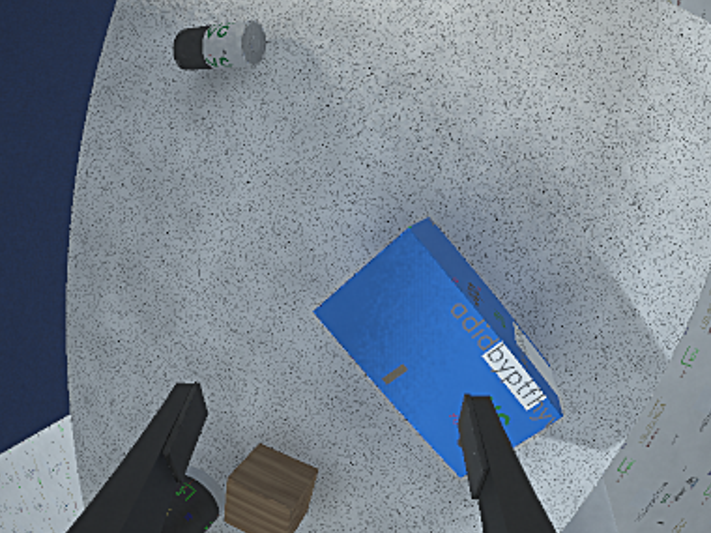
Operator: Where along the depth axis is the battery seen at (219, 45), counting from the camera, in cm?
Robot: 25.6
Operator: The cube seen at (268, 494) is how far from the camera, in cm?
Robot: 28.9
Operator: what is distance of the box seen at (440, 341) to the camera
Use cm.
Robot: 20.8
Operator: Guess how far the surface at (137, 73) is from the lens. Use cm.
Robot: 31.9
Operator: Tell me the distance between the battery seen at (219, 45) and the surface at (405, 360). Use cm.
Robot: 23.1
